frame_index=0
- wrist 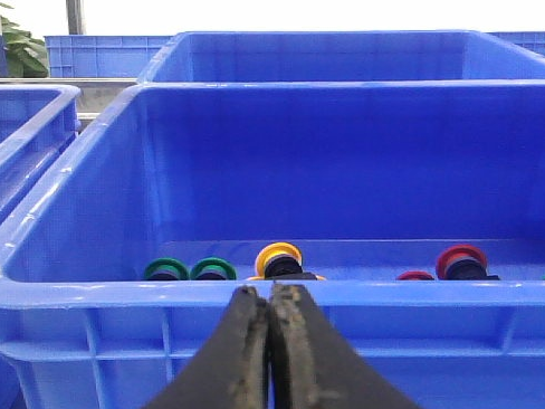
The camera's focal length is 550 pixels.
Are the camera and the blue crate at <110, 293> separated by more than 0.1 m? Yes
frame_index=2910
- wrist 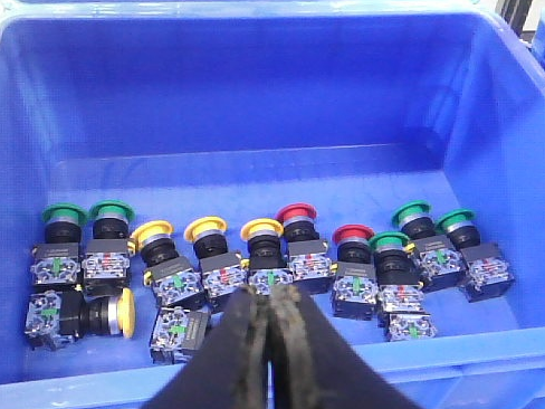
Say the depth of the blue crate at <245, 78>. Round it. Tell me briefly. Looks like 0.50 m.
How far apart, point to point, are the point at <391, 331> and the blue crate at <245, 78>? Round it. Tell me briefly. About 0.25 m, straight-line.
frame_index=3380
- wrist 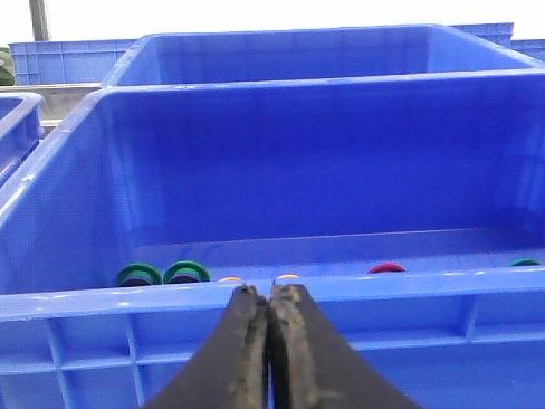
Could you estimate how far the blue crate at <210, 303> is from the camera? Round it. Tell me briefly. 0.20 m or so.
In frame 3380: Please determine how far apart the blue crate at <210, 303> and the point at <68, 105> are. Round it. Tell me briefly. It comes to 0.98 m.
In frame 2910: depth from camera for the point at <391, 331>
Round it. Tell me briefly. It's roughly 0.43 m from the lens.
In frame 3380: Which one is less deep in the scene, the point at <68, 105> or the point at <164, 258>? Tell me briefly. The point at <164, 258> is nearer.
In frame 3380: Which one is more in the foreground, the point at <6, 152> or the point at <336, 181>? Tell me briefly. The point at <6, 152> is closer to the camera.
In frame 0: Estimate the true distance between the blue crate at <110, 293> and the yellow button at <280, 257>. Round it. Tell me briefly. Around 0.22 m, point to point.
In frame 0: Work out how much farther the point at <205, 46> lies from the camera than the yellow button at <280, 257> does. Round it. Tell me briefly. I'd say 0.34 m.
